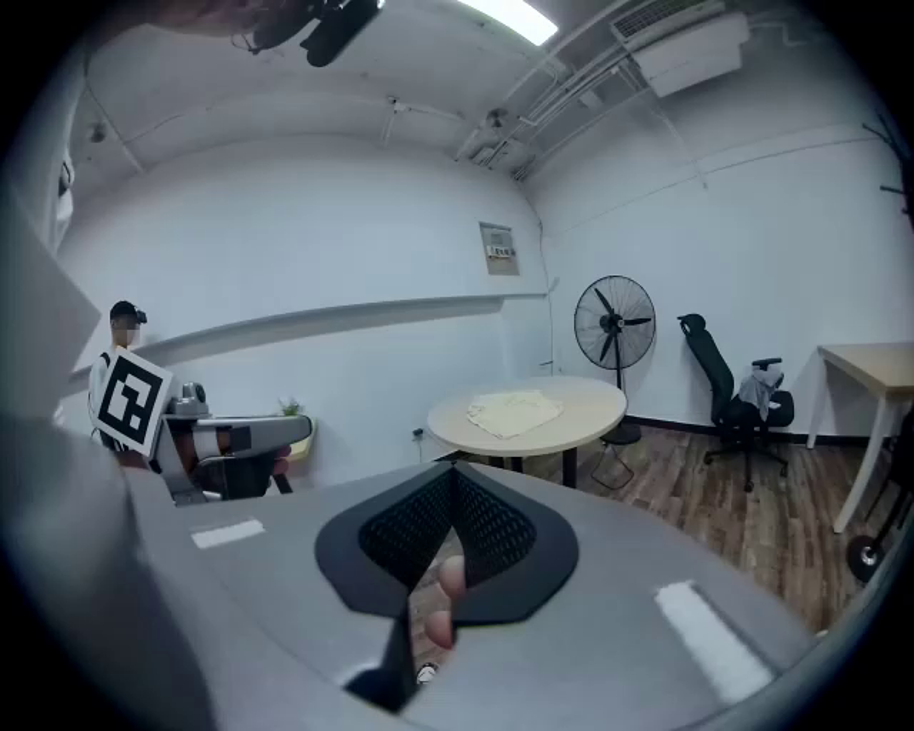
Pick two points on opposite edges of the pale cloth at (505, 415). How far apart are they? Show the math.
True size ≈ 39.9 cm
Edge pixels: (469, 418), (561, 411)
Size in pixels = sqrt((561 - 469)^2 + (418 - 411)^2) = 92 px
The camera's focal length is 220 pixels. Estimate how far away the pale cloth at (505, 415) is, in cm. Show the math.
Distance = focal length * true size / size in pixels = 220 * 39.9 / 92 = 95.4 cm
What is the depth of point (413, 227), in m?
1.59
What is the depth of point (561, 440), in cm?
62.1
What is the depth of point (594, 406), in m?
0.81
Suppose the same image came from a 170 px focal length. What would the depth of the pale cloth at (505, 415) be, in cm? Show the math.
Distance = focal length * true size / size in pixels = 170 * 39.9 / 92 = 73.7 cm
